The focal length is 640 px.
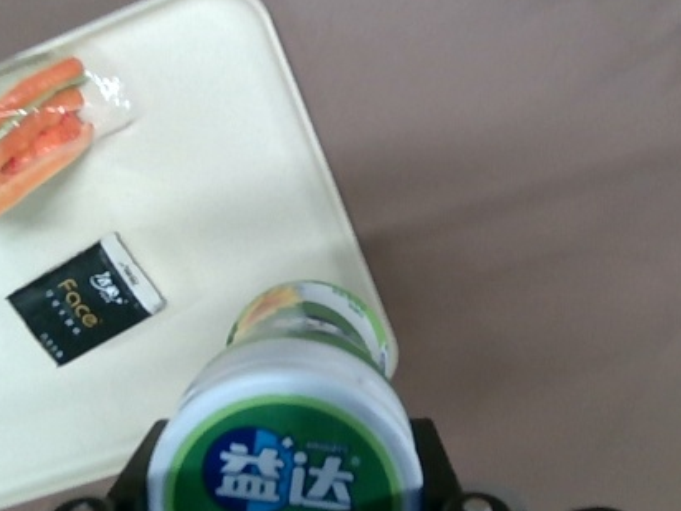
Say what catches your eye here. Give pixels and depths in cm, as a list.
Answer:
- green gum (283, 485): 12.4 cm

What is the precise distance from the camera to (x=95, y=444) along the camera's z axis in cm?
43.8

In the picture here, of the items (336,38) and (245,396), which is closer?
(245,396)

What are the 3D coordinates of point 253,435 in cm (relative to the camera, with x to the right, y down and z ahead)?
(-1.6, 3.4, 12.2)

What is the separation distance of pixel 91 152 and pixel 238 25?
116 millimetres

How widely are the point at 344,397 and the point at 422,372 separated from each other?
0.298 m

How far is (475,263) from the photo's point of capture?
386mm

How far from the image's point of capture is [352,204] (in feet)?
1.241

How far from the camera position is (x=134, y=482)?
12.0 cm

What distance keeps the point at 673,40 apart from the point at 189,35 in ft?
0.873

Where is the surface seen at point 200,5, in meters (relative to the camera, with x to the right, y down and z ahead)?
(-0.077, -0.138, 0.344)

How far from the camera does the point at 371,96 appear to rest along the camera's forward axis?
0.358m

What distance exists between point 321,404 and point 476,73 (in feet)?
0.903

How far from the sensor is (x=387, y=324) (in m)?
0.398

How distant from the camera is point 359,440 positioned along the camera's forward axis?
12.2cm

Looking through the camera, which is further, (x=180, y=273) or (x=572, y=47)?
(x=180, y=273)

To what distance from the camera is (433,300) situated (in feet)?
1.295

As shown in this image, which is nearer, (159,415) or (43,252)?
(43,252)
